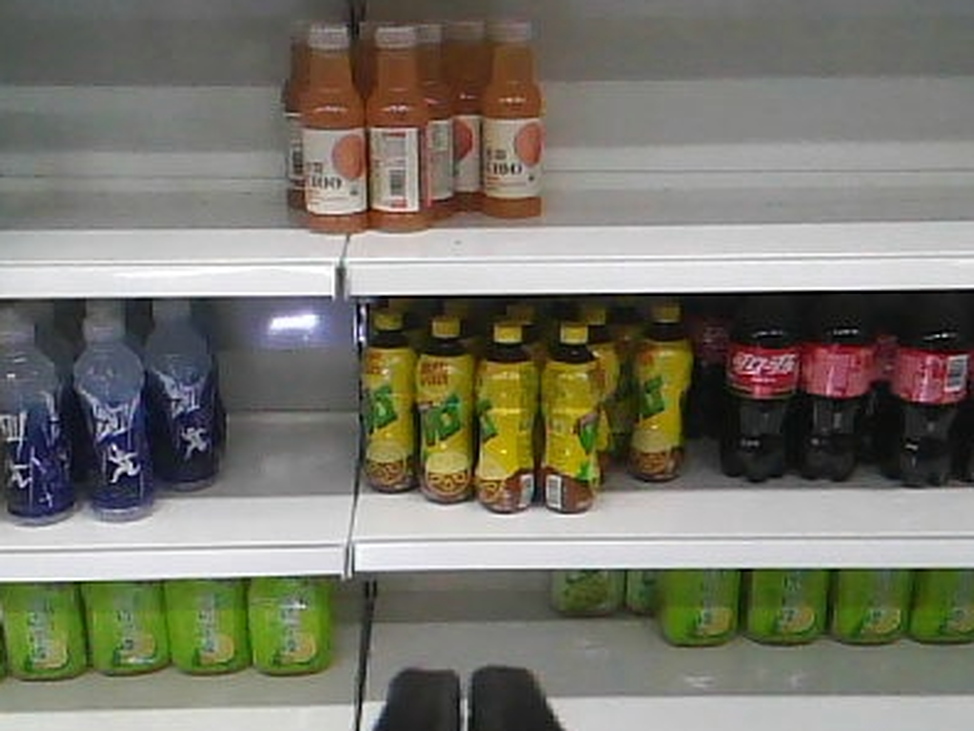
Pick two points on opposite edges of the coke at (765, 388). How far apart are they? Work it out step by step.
Physical size ≈ 6.5 cm
Edges: (727, 386), (796, 390)
Size in the image = √((796 - 727)² + (390 - 386)²) = 69 px
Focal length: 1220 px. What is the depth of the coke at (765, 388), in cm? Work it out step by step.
Depth = focal length × physical size / size in the image = 1220 × 6.5 / 69 = 114.9 cm
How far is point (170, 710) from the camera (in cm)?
126.3
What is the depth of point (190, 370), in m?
1.16
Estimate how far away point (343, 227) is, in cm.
105.8
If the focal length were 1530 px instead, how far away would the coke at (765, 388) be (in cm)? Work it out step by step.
Depth = focal length × physical size / size in the image = 1530 × 6.5 / 69 = 144.1 cm
